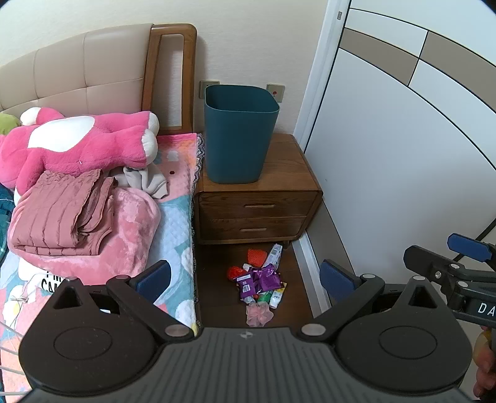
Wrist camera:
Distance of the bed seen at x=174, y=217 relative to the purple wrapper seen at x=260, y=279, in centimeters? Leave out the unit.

61.6

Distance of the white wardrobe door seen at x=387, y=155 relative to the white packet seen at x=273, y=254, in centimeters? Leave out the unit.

77.4

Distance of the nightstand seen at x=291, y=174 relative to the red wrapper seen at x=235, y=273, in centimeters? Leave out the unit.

56.1

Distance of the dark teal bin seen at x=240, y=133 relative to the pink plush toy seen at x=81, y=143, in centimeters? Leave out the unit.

52.2

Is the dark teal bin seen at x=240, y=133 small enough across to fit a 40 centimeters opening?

yep

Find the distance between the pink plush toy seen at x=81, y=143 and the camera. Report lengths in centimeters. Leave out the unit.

59.4

